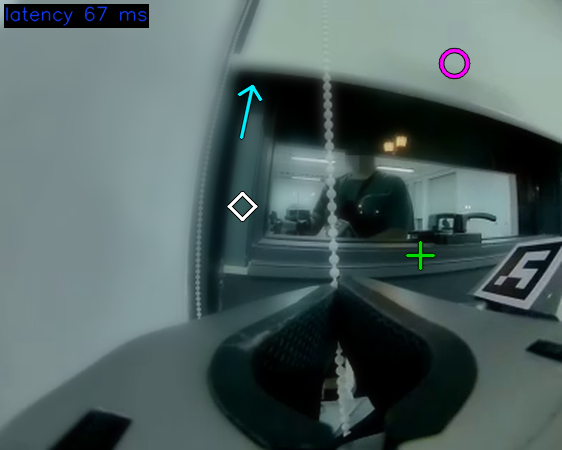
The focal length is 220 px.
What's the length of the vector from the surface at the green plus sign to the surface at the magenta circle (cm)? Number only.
32.4
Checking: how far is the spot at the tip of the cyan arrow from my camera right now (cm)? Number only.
30.0
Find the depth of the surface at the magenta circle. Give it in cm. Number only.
20.3
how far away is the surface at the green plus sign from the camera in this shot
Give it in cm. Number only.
31.2
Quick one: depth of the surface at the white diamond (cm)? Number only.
30.8
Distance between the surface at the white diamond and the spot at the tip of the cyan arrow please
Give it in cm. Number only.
18.7
